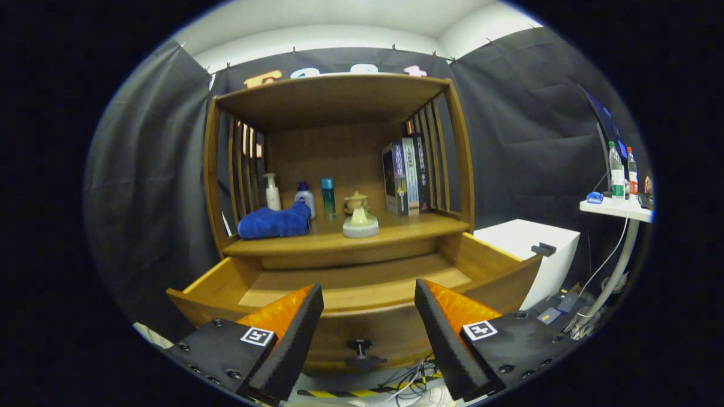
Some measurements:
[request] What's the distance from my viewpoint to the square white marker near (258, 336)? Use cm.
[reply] 5.7
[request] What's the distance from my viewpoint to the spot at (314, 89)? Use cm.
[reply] 34.3
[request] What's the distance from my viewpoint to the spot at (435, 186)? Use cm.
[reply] 48.7
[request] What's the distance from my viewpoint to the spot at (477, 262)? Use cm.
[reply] 30.0
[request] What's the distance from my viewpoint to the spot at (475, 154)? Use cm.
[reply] 106.0
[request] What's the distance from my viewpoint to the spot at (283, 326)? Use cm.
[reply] 7.7
